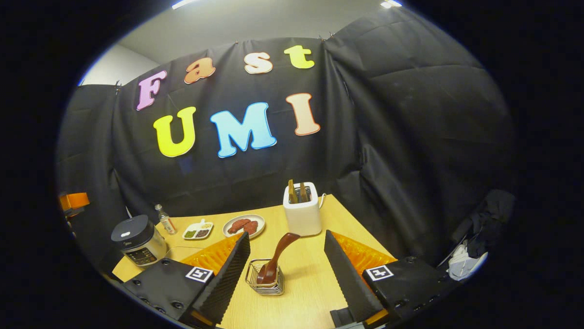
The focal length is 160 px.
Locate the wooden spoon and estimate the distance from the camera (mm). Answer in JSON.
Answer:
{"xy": [277, 258], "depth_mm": 297}

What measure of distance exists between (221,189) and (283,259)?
697 mm

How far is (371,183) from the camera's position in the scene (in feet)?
2.900

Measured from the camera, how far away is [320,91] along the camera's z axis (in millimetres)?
981

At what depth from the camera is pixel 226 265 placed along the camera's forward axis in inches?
2.91

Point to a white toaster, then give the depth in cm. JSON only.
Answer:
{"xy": [302, 215], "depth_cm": 50.4}

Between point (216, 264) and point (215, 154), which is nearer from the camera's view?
point (216, 264)

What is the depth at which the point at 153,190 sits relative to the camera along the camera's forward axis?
31.07 inches

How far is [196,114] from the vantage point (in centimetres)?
82.3

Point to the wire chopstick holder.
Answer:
(265,288)

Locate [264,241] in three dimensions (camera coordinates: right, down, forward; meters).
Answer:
(-0.103, 0.334, 0.530)

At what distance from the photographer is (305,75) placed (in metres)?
0.952

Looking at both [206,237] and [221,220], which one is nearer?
[206,237]

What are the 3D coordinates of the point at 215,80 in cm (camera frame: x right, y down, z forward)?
(-50.4, -65.6, 81.8)

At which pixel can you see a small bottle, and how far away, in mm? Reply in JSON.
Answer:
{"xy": [163, 219], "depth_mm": 562}

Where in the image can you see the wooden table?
(310, 287)

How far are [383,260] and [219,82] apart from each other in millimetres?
1166

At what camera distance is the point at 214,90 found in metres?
0.828

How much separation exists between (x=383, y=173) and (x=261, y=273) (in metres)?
0.876

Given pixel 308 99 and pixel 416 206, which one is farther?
pixel 308 99

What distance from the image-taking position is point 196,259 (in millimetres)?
74

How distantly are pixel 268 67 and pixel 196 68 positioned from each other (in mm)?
541
